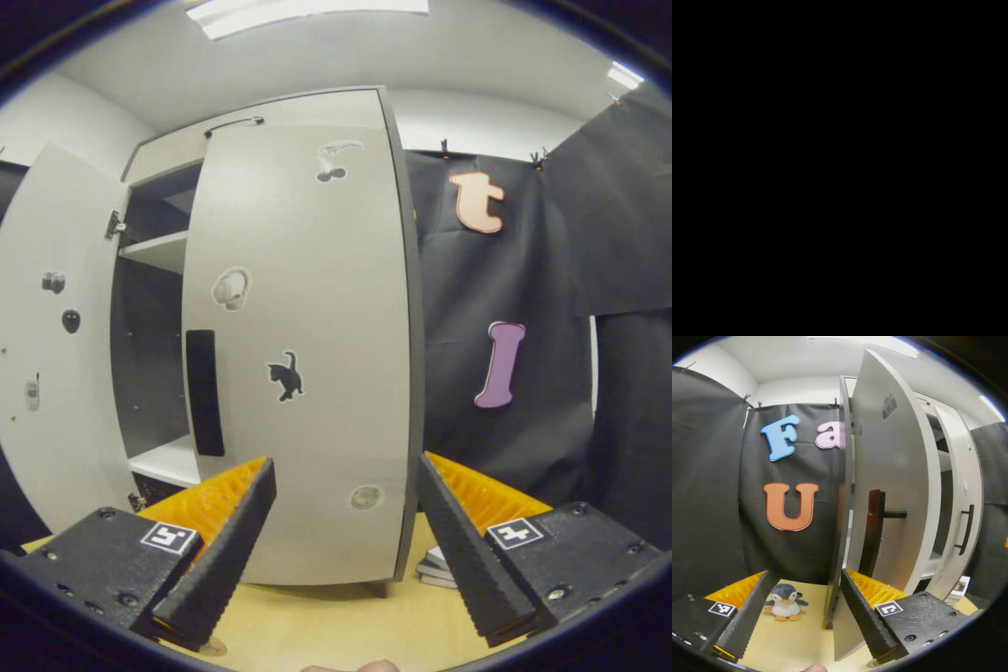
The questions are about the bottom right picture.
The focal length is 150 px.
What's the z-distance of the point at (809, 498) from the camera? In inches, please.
Estimated at 35.3 inches.
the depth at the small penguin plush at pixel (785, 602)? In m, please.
I'd say 0.434 meters.
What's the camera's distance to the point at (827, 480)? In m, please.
I'd estimate 0.907 meters.
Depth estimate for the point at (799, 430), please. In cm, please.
84.5 centimeters, roughly.
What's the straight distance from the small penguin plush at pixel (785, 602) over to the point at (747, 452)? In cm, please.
Just about 98.0 centimeters.
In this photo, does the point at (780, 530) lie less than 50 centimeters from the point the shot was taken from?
No
